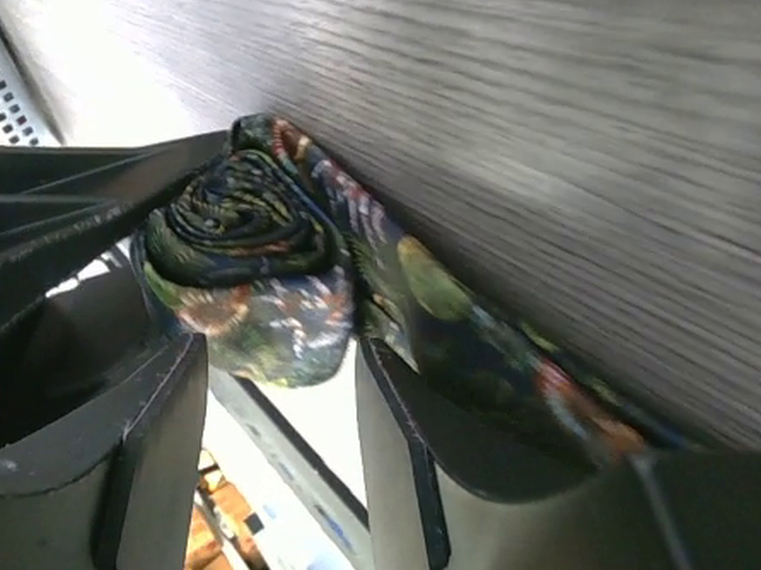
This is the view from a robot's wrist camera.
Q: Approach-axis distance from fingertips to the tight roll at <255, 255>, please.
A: 0.9 inches
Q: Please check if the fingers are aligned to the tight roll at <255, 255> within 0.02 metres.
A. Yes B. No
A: A
